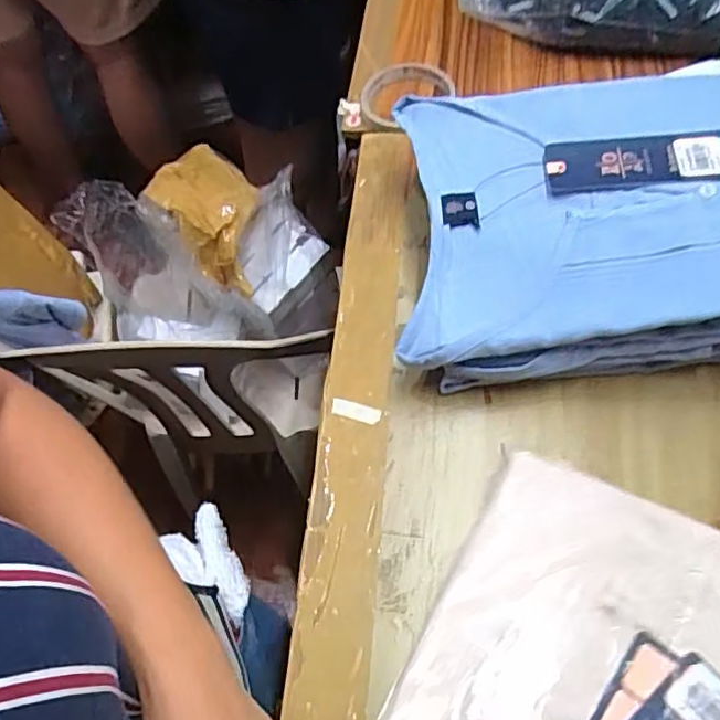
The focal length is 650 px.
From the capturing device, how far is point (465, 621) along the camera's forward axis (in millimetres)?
349

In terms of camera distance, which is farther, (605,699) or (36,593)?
(605,699)

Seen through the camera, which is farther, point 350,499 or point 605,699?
point 350,499

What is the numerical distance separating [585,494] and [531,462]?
0.127ft

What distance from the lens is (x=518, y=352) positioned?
0.431 m

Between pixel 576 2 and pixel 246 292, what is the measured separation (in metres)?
0.457

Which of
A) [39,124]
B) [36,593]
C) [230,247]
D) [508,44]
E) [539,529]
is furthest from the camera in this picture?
[39,124]

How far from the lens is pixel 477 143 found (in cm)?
50.0

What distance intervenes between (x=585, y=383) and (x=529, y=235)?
0.109 meters

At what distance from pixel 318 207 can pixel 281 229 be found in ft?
1.224

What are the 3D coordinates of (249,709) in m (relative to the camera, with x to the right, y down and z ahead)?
(-0.050, 0.159, 0.271)

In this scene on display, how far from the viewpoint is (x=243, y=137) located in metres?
1.096

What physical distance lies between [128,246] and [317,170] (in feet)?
1.302

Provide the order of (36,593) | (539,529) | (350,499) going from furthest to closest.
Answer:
1. (350,499)
2. (539,529)
3. (36,593)

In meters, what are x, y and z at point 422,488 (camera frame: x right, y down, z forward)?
(0.042, 0.088, 0.421)

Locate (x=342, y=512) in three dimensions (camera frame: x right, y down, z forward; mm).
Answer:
(-11, 102, 414)

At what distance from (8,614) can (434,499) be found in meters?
0.277

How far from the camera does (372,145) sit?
591 mm

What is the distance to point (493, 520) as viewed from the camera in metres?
0.393

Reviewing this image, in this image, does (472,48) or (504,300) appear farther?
(472,48)

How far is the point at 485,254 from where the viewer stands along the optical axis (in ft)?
1.504

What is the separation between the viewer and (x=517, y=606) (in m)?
0.350

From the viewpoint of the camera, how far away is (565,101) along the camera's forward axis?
19.83 inches
